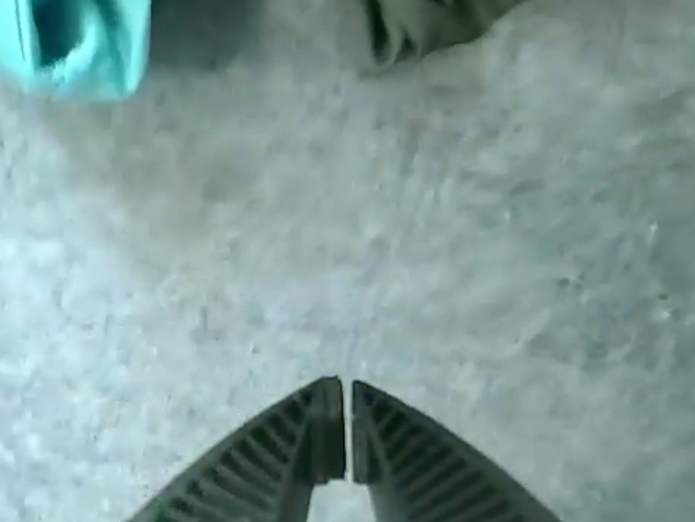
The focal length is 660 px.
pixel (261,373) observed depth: 9.7 inches.
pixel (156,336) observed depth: 9.8 inches.
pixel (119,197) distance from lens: 9.8 inches.
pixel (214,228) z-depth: 9.7 inches.
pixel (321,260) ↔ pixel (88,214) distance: 3.4 inches.
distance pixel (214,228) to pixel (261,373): 2.2 inches.
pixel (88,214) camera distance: 9.8 inches.
